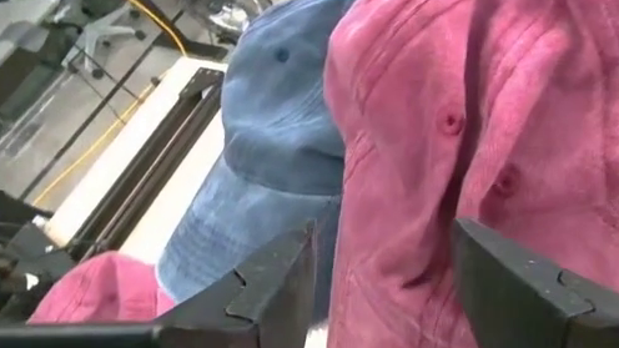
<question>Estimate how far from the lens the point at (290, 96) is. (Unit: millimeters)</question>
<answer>255 millimeters or so.</answer>
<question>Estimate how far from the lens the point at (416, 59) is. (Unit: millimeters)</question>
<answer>131 millimeters, roughly.</answer>
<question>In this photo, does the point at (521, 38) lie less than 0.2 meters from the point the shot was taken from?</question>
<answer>Yes</answer>
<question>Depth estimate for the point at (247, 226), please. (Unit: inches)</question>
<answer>I'd say 8.9 inches.</answer>
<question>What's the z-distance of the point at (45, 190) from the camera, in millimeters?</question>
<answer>It's about 2584 millimeters away.</answer>
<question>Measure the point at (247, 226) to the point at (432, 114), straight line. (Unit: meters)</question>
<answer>I get 0.129 meters.</answer>
